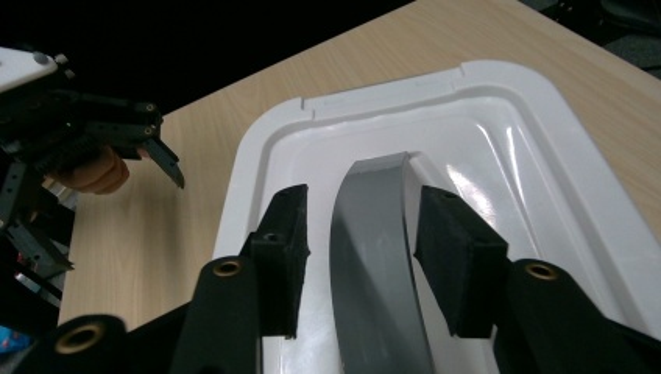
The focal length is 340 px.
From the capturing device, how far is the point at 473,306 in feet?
0.242

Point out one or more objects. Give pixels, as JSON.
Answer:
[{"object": "lid", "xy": [501, 117]}, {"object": "grey handle", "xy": [367, 194]}]

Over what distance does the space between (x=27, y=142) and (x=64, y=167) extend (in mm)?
42

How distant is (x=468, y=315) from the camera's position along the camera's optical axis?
0.075 m

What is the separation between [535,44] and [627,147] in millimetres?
157

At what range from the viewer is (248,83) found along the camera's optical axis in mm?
466

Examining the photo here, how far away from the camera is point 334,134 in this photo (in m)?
0.211

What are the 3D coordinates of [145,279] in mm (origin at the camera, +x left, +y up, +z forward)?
(177, -89, 324)

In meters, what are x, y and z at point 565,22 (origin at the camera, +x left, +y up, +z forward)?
(-0.900, 0.633, 1.283)

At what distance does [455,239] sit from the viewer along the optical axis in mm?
77

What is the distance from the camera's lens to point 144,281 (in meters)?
0.322

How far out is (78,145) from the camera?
0.258 metres

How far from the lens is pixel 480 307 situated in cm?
7.4

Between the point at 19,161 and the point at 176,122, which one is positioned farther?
the point at 176,122

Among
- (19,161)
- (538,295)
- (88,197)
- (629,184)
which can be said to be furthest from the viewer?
(88,197)

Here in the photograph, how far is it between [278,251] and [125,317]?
30.9 centimetres

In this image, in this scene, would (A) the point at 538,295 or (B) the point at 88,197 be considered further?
(B) the point at 88,197

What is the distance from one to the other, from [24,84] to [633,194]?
0.432 m
